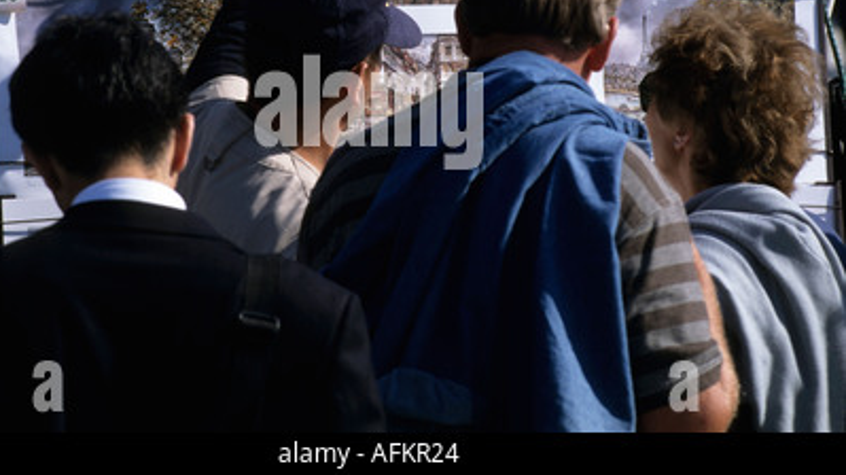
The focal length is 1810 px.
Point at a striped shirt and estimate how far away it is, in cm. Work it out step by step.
Pixel: (637, 247)
Edges: (319, 183), (705, 306)
Span in pixels = √((705 − 319)² + (306 − 183)²) = 405 px
Real span ≈ 54.8 cm
Distance = focal length × real span ÷ span in pixels = 1810 × 54.8 ÷ 405 = 244.9 cm
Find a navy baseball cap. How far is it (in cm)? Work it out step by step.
Pixel: (321, 13)
Edges: (249, 15), (403, 11)
Span in pixels = √((403 − 249)² + (15 − 11)²) = 154 px
Real span ≈ 24.3 cm
Distance = focal length × real span ÷ span in pixels = 1810 × 24.3 ÷ 154 = 285.6 cm
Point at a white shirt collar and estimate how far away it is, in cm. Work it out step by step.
Pixel: (132, 191)
Edges: (83, 189), (183, 200)
Span in pixels = √((183 − 83)² + (200 − 189)²) = 101 px
Real span ≈ 12.8 cm
Distance = focal length × real span ÷ span in pixels = 1810 × 12.8 ÷ 101 = 229.4 cm
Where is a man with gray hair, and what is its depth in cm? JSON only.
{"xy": [529, 225], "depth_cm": 246.7}
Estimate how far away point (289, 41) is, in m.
2.84
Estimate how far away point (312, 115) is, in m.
2.86
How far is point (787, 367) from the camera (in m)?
2.70
